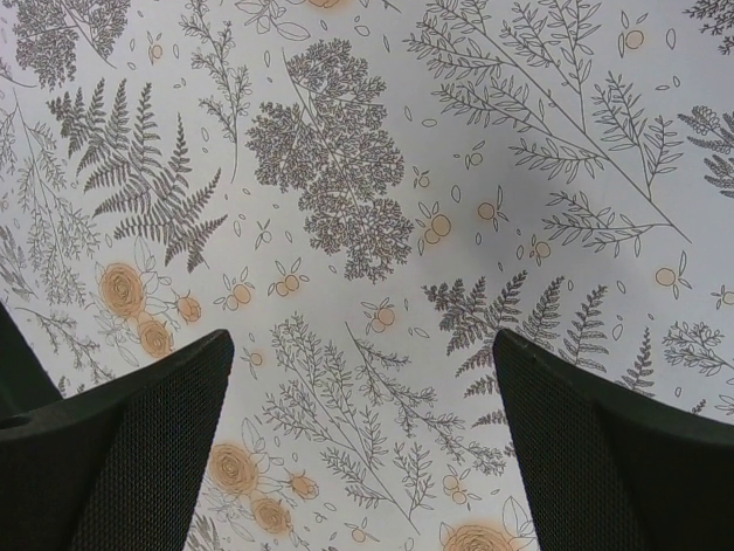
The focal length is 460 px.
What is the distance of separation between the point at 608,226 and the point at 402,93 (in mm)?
121

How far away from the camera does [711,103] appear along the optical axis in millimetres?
196

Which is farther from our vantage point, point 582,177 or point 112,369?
point 112,369

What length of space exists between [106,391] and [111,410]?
1.3 cm

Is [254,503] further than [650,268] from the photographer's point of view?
Yes

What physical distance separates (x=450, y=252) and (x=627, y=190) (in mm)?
87

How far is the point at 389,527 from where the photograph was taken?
0.936ft

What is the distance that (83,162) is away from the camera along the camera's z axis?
1.021ft

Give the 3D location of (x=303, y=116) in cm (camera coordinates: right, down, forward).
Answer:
(-3.5, -8.8, 25.5)

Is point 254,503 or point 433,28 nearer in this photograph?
point 433,28

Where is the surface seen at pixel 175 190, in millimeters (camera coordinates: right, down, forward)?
(-121, -54, 291)

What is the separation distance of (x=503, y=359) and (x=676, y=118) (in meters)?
0.146

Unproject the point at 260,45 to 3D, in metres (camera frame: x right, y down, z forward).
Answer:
(-0.060, -0.129, 0.256)

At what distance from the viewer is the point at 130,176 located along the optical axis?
30.1 centimetres

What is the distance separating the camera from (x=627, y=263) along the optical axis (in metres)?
0.217

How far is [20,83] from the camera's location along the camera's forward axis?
31.7cm

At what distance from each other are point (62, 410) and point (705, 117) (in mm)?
250

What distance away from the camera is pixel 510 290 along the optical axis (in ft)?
0.776

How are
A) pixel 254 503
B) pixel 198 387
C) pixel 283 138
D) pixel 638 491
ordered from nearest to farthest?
pixel 638 491, pixel 198 387, pixel 283 138, pixel 254 503

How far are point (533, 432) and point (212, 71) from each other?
10.14 inches

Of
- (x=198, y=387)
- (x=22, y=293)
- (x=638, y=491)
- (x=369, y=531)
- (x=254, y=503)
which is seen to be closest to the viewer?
(x=638, y=491)

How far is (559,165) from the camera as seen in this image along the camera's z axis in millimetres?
219

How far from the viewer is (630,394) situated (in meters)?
0.093
